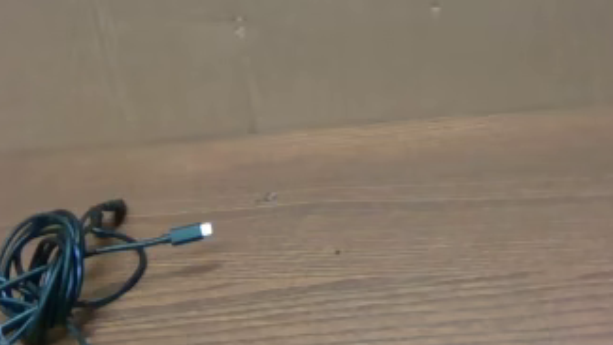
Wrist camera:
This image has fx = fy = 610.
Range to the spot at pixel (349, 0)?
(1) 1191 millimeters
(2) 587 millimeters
2
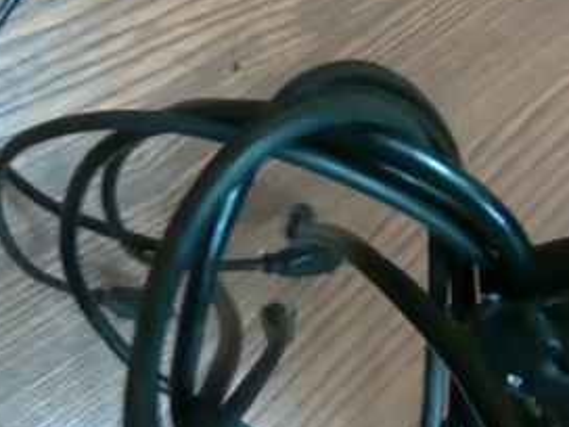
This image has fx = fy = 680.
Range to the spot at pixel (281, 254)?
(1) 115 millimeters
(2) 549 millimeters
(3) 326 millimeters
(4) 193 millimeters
3
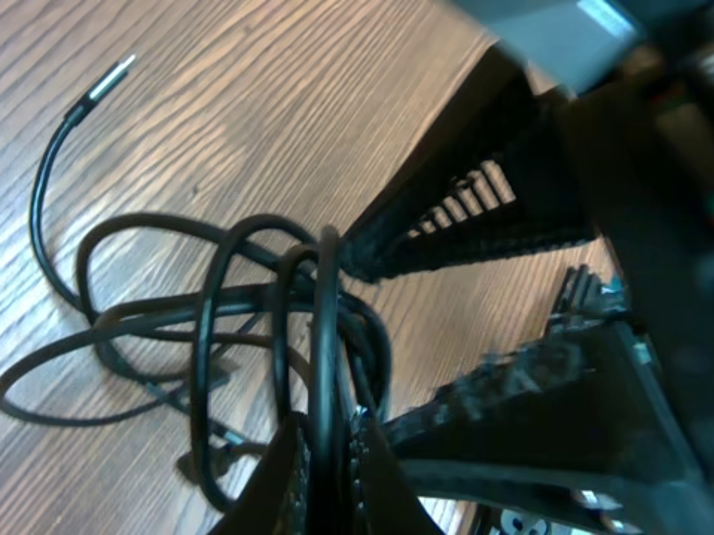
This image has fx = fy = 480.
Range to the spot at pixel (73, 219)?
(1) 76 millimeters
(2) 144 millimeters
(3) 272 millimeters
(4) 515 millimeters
3
